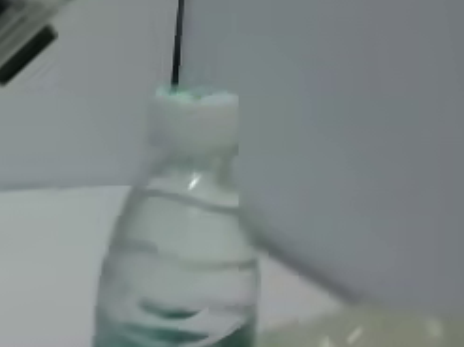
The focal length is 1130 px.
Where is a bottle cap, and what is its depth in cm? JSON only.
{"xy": [194, 122], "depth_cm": 39.8}
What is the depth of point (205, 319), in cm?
39.9
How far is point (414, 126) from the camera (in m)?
0.673
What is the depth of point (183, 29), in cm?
94.4
